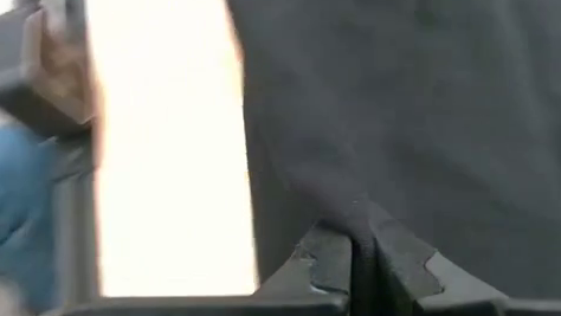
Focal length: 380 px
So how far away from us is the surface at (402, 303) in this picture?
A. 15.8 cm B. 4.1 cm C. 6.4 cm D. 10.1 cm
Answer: C
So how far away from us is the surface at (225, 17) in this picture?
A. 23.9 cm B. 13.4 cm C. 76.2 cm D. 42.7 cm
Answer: A
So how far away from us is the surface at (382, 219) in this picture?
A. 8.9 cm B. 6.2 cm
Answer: A
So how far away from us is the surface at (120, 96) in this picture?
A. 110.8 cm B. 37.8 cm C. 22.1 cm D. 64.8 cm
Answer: C
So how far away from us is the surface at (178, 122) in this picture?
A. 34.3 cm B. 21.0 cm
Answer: B
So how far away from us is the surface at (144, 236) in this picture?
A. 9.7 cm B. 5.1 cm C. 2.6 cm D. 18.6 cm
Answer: D
